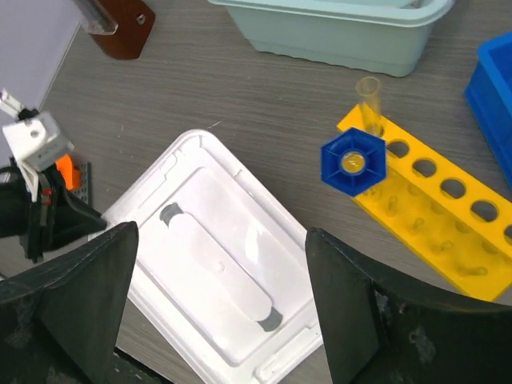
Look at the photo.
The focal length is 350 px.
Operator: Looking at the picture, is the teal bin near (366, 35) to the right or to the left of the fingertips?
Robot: right
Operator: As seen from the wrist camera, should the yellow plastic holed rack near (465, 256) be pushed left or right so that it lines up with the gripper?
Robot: left
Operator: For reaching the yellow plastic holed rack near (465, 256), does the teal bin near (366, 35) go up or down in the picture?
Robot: down
